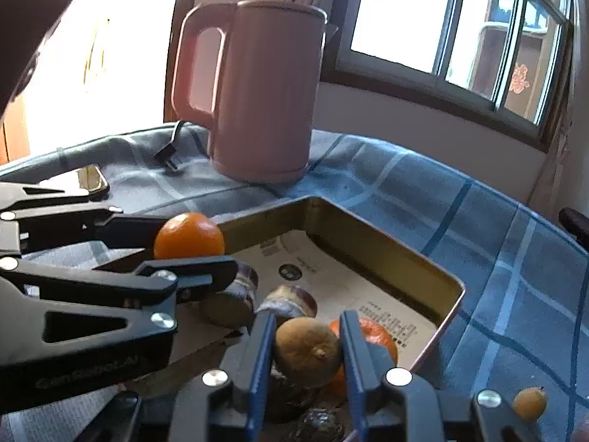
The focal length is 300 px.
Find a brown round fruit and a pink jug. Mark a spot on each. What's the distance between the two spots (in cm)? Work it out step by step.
Brown round fruit: at (306, 348), depth ~ 9.9 cm
Pink jug: at (259, 124), depth ~ 33.5 cm
Difference in the image plane ~ 18.3 cm
Depth difference = 33.5 - 9.9 = 23.6 cm
Distance = sqrt(difference in the image plane**2 + depth difference**2) = sqrt(18.3**2 + 23.6**2) = 29.9 cm
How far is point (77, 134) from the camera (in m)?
1.02
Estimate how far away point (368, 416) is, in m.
0.07
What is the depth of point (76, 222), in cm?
11.6
